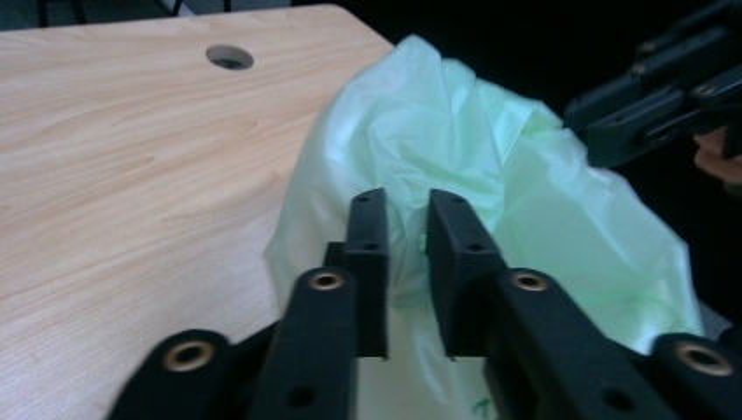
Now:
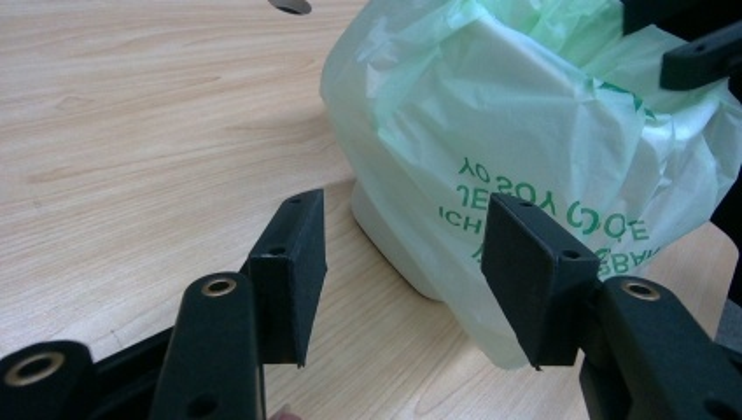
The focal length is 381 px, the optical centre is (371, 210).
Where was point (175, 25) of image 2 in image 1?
[104, 100]
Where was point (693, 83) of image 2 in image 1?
moved
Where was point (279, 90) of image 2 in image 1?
[219, 164]
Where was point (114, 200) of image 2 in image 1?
[34, 330]
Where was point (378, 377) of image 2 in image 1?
out of view
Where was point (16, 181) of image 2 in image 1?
out of view
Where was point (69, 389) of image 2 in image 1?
on the gripper
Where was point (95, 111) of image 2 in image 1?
[10, 220]
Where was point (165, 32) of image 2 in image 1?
[92, 110]
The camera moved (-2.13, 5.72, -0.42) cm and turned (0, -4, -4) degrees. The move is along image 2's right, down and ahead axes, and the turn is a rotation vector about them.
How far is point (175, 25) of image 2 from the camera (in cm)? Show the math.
In image 1: (104, 100)
Lens distortion: small
Corrected for the turn = (104, 100) rotated by (0, 4, 4) degrees = (150, 88)
Parallax in y = 88 - 25 = 63 px
Pixels from centre = 88 - 210 = -122 px
Depth = (focal length * move down - pixels from centre * move ahead) / parallax = (381 * 5.72 - (-122) * (-0.42)) / 63 = (2179.32 - 51.24) / 63 = 2128.08 / 63 = 33.8 cm
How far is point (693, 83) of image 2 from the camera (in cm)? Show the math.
In image 1: it moved, so can't triangulate
Depth: about 16.3 cm
